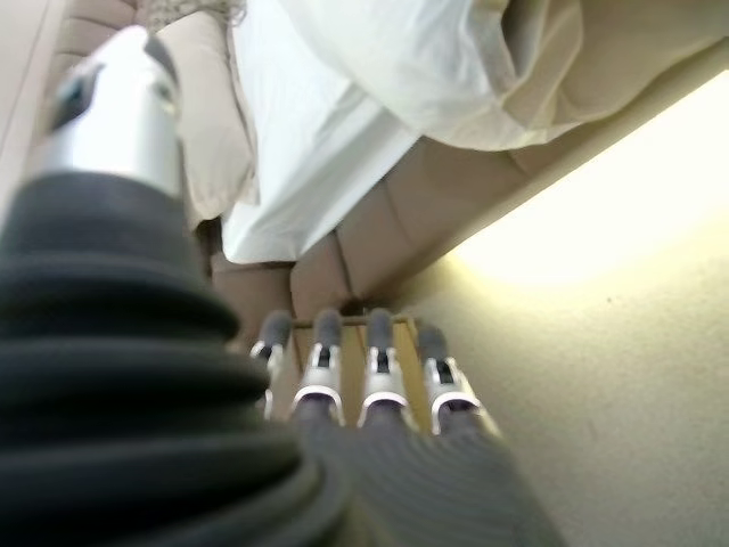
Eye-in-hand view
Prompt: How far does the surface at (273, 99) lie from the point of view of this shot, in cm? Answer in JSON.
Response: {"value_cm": 70.9}

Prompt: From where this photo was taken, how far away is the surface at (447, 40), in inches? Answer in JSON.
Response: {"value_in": 10.2}

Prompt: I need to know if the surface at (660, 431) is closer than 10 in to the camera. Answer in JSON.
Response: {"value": false}

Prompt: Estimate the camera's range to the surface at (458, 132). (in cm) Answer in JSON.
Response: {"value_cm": 34.0}

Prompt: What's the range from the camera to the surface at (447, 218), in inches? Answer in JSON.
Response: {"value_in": 22.5}

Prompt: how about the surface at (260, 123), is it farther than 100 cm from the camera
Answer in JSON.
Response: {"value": false}

